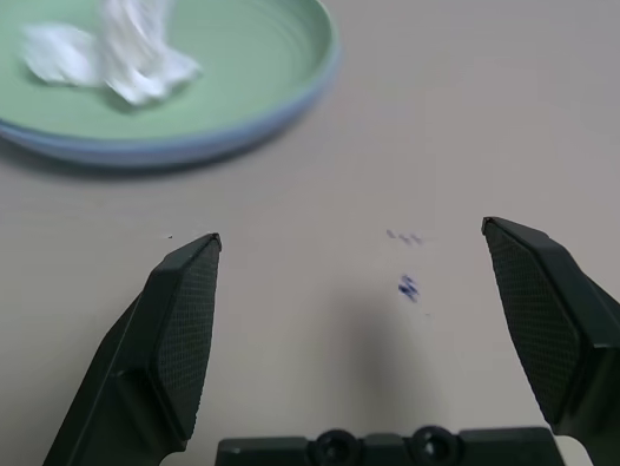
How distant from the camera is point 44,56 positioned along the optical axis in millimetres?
237

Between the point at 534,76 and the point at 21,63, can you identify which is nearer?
the point at 21,63

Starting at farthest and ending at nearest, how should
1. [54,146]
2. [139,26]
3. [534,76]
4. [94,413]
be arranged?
[534,76] > [139,26] > [54,146] > [94,413]

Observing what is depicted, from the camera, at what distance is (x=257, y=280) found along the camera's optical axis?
0.618ft

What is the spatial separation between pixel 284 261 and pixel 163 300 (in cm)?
10.3

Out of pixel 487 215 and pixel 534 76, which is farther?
pixel 534 76

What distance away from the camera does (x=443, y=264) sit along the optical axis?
202 mm

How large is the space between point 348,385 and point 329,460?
0.10m

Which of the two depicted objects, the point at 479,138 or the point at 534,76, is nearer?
the point at 479,138

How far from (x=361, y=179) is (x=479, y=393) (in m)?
0.11

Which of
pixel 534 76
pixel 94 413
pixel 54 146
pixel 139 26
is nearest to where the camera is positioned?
pixel 94 413

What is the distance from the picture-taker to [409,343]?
0.17 meters

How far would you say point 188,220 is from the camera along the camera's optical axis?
206mm

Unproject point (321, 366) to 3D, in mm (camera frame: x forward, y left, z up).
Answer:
(166, -4, -47)

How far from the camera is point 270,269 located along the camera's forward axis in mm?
192

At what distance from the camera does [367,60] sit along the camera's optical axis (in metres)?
0.31

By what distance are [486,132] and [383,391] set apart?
17.4 cm

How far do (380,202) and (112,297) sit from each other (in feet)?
0.41

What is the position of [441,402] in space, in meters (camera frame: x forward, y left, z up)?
(0.160, -0.045, -0.059)

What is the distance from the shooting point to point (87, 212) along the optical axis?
8.02 inches

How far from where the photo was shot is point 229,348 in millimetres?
167

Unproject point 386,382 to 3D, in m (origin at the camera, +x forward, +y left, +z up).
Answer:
(0.163, -0.027, -0.052)

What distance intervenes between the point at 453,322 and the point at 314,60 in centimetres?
17.5
